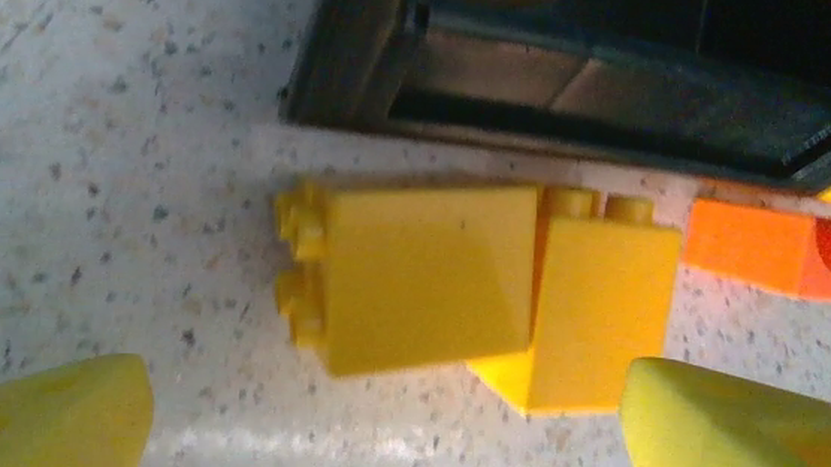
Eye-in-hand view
Assuming the black open-topped plastic bin at [737, 32] stays put, should the yellow lego at [411, 277] be carried down or up in the picture to reach it?
=> up
Reply with right or left: which side of the black open-topped plastic bin at [737, 32] is the yellow lego at [411, 277] on in the image?
=> left
